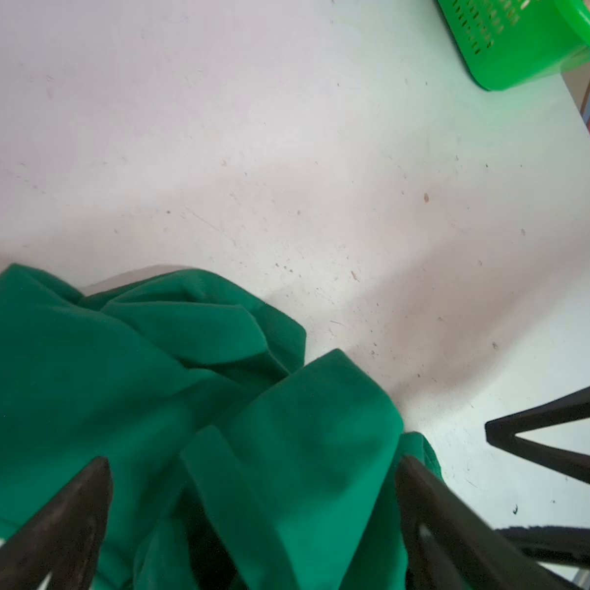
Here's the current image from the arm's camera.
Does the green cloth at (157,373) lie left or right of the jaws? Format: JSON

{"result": "left"}

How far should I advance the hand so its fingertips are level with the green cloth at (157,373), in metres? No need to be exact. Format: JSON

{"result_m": 0.07}

